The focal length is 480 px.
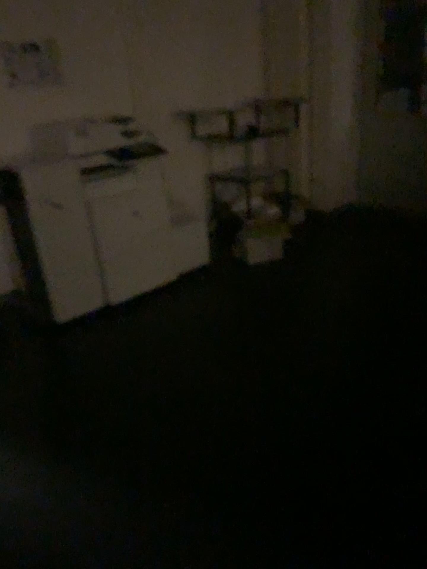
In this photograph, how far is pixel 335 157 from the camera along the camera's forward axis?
15.1 feet

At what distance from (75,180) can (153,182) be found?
1.77 ft

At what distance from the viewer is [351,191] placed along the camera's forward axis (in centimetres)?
498

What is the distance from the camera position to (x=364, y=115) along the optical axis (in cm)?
464

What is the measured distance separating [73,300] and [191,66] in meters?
2.32

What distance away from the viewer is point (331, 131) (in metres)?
4.44

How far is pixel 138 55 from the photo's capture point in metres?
3.76

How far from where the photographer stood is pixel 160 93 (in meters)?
3.98

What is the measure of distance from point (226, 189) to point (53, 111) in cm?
187

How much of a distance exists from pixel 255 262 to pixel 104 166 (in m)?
1.39

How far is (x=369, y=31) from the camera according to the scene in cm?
429

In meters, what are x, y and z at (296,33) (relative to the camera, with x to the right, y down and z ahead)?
(0.73, -2.14, 4.23)

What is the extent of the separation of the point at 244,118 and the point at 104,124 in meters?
1.62

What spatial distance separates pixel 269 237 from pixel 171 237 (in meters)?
0.79

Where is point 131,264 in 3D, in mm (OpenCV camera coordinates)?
(-552, -94, 3285)

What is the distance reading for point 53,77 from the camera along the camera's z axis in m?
3.37

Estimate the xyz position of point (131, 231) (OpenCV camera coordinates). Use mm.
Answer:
(-539, -313, 3209)

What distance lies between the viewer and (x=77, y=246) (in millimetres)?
3006
